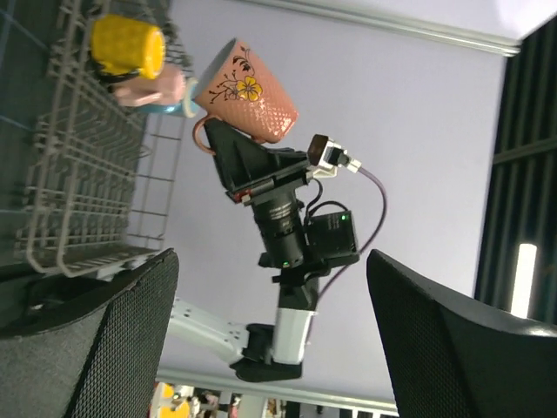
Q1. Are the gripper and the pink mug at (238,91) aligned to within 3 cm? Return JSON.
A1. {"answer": false}

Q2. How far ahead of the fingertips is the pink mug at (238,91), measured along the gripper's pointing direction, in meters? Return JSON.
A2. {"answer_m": 0.219}

